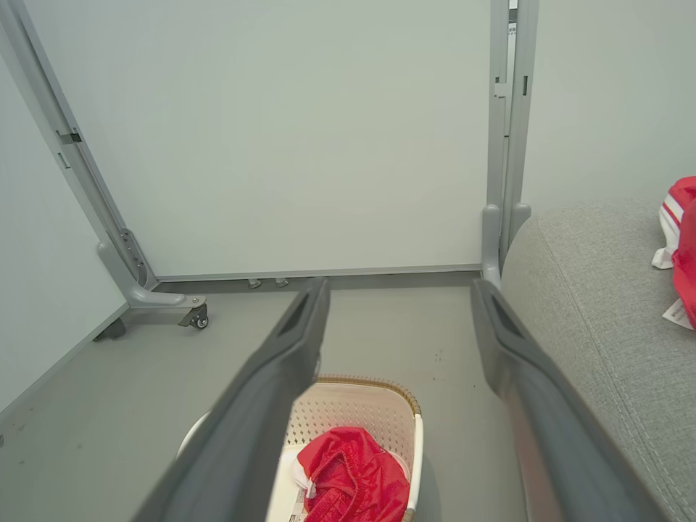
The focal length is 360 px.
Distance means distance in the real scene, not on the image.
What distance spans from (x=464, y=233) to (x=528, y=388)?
2.650 ft

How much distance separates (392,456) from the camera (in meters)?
0.543

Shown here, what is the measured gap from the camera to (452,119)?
0.716 metres

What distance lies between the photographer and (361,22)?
66.9 centimetres

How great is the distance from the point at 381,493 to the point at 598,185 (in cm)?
72.5

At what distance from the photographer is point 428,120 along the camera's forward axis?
728mm

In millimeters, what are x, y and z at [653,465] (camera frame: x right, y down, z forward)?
(193, 131, 201)

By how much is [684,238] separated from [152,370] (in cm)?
99.6

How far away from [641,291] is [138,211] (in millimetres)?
1086

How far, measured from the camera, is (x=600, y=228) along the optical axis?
403 mm

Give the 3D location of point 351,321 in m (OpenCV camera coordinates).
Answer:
(0.009, 0.150, 0.882)

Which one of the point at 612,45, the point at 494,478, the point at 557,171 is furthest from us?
the point at 557,171

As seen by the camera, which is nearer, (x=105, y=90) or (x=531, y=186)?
(x=531, y=186)

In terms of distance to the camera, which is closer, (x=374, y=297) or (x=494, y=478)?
(x=494, y=478)

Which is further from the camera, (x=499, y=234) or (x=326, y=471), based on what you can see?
(x=499, y=234)

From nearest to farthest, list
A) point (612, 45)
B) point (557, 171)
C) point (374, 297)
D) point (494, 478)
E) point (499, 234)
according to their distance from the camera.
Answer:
point (494, 478) → point (612, 45) → point (557, 171) → point (499, 234) → point (374, 297)

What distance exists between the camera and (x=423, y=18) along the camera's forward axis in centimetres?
64.2

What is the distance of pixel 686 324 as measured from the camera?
0.252m

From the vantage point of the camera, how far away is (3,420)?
0.703 meters

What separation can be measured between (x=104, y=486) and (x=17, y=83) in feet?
2.585

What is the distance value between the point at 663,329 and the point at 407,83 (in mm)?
621

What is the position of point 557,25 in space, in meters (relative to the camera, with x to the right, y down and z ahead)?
(0.378, -0.427, 0.594)

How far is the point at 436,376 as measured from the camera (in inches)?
26.94
